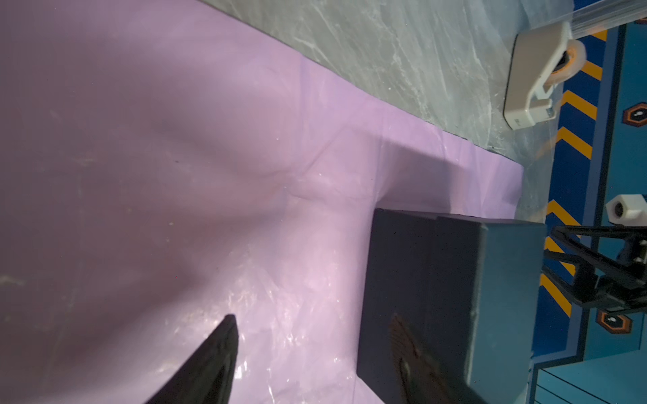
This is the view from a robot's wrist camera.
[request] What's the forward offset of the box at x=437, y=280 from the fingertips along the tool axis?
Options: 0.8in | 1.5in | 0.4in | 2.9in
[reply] 1.5in
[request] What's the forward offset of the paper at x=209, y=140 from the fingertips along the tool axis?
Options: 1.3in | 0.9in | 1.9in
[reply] 1.9in
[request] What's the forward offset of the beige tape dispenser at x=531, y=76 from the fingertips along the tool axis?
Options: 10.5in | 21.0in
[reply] 10.5in
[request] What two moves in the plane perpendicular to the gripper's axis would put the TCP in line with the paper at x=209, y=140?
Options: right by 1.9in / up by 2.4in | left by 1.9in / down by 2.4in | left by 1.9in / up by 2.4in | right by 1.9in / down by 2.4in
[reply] left by 1.9in / up by 2.4in
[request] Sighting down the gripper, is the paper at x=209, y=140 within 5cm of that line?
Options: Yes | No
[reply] No
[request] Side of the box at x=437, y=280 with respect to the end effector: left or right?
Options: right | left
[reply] right
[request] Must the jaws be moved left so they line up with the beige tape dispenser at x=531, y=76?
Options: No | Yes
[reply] No
